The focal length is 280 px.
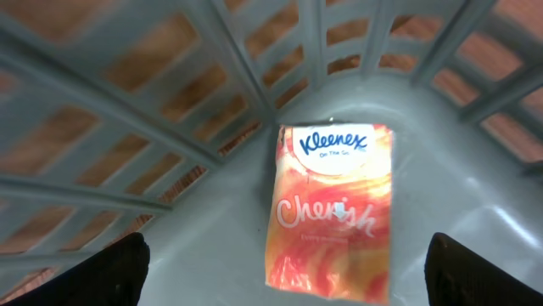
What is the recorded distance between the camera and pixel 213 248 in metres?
0.153

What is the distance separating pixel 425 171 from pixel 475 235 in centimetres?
3.7

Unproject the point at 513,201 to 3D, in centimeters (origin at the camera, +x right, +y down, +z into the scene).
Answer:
(11.3, 2.2, 12.8)

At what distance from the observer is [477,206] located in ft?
0.437

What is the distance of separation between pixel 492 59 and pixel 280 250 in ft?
0.358

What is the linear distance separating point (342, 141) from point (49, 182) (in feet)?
0.353

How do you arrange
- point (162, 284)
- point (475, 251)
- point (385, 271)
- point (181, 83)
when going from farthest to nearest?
point (162, 284), point (475, 251), point (385, 271), point (181, 83)

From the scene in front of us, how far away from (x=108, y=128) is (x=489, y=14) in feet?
0.405

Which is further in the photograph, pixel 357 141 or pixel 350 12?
pixel 357 141

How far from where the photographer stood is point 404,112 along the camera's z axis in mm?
143

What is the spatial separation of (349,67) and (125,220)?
129 mm

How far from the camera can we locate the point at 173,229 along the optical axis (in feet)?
0.508

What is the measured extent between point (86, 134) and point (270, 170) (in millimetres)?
92

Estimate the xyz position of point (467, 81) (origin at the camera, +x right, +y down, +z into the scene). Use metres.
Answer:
(0.080, -0.030, 0.112)

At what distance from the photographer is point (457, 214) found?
0.135m

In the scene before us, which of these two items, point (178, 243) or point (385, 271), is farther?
point (178, 243)

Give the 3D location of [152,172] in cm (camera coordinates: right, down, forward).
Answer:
(-5.0, 0.8, 11.4)

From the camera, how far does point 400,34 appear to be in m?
0.112

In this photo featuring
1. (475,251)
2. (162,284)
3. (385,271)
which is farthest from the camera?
(162,284)

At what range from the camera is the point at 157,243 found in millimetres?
155

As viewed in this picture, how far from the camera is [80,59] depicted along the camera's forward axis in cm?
6.3

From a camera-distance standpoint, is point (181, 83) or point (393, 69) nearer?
point (181, 83)

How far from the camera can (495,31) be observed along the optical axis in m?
0.089
